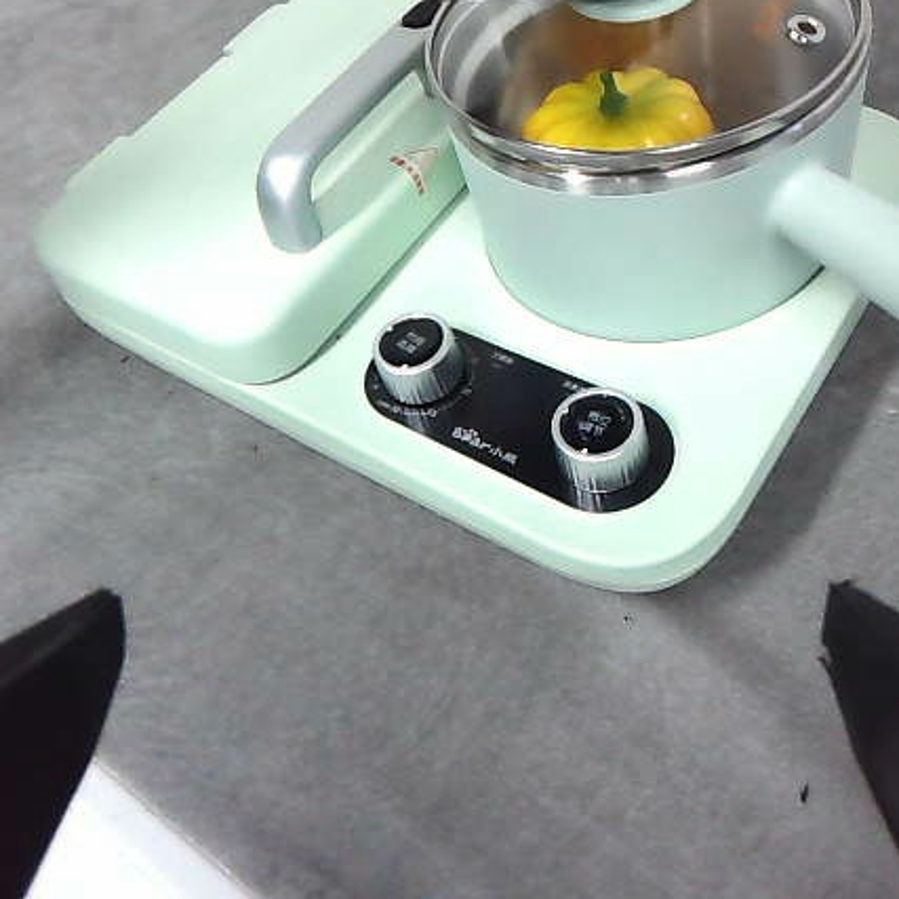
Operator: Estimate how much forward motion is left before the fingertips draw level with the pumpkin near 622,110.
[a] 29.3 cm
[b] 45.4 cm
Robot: a
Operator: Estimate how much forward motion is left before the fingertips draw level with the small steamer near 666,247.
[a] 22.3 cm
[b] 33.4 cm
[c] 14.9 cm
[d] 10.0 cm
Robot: a
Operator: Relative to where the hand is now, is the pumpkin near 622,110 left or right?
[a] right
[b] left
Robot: a
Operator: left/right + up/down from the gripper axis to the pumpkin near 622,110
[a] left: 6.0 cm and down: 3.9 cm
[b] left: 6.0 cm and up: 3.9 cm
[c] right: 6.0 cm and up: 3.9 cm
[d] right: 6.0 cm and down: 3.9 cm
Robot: c
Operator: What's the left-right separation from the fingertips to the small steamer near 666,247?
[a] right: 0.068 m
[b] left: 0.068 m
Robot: a
